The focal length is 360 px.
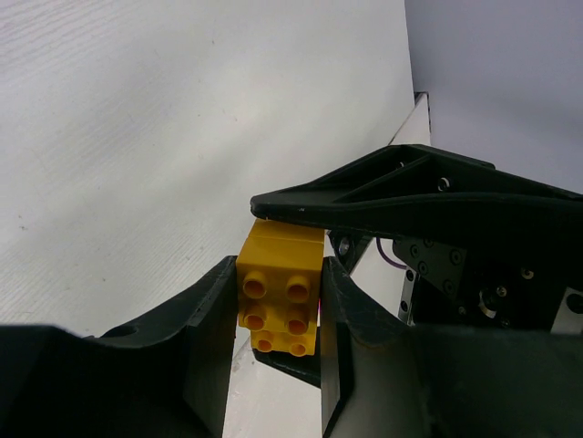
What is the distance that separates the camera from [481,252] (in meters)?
0.12

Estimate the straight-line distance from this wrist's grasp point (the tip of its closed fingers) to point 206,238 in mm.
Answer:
206

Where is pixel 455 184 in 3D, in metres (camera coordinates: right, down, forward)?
(0.071, -0.017, 0.150)

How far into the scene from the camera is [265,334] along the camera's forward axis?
0.16 meters

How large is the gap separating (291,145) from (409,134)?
35.8 cm

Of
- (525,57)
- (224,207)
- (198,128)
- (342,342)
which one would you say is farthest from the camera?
(525,57)

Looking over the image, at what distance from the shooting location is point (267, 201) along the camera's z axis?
0.494 ft

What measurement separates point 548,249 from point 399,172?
0.208 ft

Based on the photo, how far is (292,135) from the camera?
411 mm

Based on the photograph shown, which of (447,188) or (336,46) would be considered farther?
(336,46)

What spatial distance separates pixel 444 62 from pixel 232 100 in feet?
1.58

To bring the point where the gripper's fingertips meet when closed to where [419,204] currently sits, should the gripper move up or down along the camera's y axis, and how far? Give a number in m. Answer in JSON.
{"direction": "up", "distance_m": 0.024}

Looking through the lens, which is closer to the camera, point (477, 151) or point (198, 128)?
point (198, 128)

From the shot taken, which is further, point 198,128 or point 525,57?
point 525,57

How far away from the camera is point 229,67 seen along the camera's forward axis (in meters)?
0.32

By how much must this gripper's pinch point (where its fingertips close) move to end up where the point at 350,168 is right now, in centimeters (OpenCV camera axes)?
(3.5, -4.3, 1.8)

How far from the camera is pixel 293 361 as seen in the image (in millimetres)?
174

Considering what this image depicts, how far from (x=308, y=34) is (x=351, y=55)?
0.10 metres

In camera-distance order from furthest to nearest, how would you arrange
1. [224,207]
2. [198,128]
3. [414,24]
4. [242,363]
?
1. [414,24]
2. [242,363]
3. [224,207]
4. [198,128]

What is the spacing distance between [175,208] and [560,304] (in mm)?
270

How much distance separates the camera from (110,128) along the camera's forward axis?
0.25 metres

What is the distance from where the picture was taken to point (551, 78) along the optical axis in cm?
56.0

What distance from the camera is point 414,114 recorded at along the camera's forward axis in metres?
0.67

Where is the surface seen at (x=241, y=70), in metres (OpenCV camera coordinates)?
(-0.043, -0.144, 0.333)

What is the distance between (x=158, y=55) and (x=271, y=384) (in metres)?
0.41

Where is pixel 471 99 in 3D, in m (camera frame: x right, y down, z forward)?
(0.341, -0.233, 0.655)

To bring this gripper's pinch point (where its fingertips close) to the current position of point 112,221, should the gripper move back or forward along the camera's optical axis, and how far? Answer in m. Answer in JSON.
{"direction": "forward", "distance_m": 0.117}
